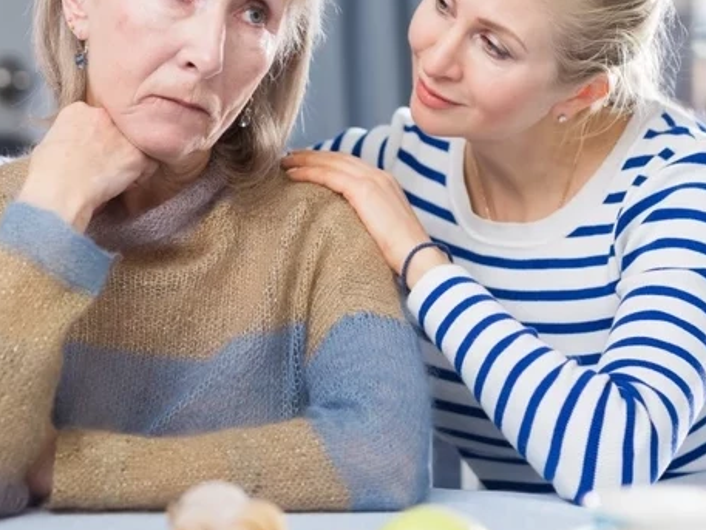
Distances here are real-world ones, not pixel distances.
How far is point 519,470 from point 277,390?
1.18 feet

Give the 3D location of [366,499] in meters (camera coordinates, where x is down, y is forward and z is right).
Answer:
(0.19, 1.28, 0.01)

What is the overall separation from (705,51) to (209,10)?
10.3 ft

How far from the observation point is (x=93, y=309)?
4.88ft

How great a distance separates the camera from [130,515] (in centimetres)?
123

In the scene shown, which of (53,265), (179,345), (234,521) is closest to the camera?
(234,521)

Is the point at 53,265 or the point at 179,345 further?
the point at 179,345

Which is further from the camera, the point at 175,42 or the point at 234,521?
the point at 175,42

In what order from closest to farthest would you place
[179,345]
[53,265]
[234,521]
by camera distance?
[234,521] → [53,265] → [179,345]

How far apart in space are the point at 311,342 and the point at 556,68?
0.44 m

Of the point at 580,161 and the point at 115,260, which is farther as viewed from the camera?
the point at 580,161

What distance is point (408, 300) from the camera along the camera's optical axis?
1.55 metres

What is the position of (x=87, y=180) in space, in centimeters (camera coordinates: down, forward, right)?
(-8, 139, -24)

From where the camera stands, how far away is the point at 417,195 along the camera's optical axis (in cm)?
183

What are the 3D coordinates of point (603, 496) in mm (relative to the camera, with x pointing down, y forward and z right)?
(110, 738, 119)

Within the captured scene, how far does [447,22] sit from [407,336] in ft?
1.38

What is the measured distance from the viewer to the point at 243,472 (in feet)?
4.18

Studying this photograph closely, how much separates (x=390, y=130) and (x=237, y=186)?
1.24 feet

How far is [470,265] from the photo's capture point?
1.76m

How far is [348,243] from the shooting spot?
1.54 meters

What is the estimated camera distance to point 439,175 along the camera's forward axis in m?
1.83

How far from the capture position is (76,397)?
58.4 inches

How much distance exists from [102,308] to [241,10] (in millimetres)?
318
